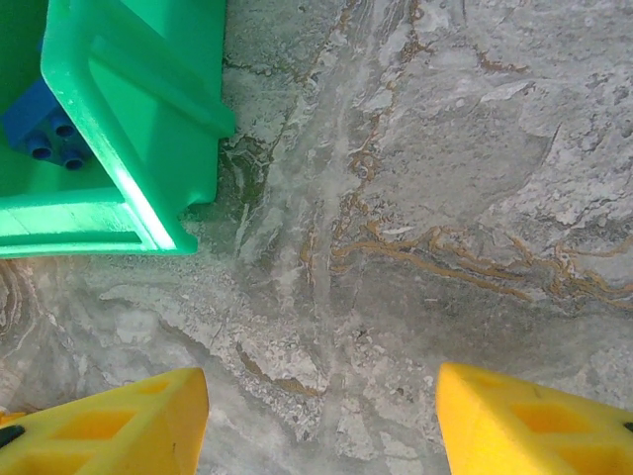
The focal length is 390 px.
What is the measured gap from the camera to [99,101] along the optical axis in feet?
0.325

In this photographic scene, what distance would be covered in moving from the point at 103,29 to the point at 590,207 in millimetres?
146

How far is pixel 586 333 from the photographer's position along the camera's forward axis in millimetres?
111

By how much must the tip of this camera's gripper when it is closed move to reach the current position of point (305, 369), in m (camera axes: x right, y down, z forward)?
(-0.006, 0.013, 0.049)

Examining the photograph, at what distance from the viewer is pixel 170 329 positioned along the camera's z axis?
0.167 meters

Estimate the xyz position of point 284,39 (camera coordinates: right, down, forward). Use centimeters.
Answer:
(-1.4, -8.5, 16.5)

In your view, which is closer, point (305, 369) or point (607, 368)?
point (607, 368)

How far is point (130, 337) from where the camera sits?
0.175m

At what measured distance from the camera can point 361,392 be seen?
133 mm

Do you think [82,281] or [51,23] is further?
[82,281]

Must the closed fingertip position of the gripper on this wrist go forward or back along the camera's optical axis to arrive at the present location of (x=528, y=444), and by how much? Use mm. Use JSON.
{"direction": "back", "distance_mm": 36}

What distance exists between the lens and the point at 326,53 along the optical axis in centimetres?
15.6

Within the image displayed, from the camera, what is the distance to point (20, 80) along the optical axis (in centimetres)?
18.6

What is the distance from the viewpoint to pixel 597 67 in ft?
0.391

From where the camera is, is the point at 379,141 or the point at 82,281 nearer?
the point at 379,141

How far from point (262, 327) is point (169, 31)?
11.5 cm

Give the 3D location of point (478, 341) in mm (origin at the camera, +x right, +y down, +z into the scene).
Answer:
(51, 33, 122)

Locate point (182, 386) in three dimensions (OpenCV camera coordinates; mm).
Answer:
(-28, 31, 79)

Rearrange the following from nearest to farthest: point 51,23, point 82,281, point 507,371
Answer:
point 51,23 < point 507,371 < point 82,281

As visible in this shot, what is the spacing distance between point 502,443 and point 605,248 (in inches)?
3.15

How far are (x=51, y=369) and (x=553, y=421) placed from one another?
21.6 centimetres

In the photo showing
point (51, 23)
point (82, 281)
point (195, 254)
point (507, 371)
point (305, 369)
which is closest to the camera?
point (51, 23)

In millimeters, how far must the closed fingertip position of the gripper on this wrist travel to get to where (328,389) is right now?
48

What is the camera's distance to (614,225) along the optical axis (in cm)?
11.2

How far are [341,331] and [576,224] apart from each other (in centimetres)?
8.2

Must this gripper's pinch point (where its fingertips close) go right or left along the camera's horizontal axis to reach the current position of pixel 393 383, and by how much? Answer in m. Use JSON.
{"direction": "right", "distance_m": 0.024}

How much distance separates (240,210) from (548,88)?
11.9 cm
